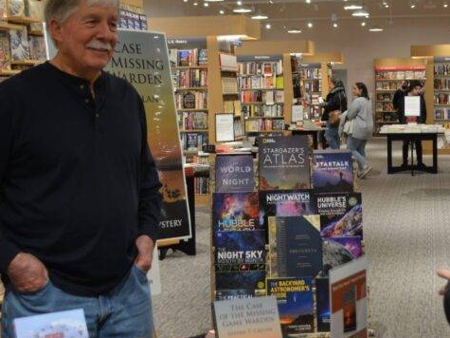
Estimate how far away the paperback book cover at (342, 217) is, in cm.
440.2
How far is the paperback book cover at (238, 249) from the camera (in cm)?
433.6
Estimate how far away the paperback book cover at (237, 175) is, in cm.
439.1
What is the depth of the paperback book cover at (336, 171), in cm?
443.4
